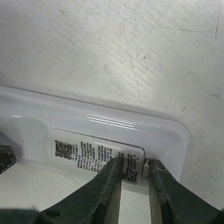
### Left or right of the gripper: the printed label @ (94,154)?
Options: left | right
left

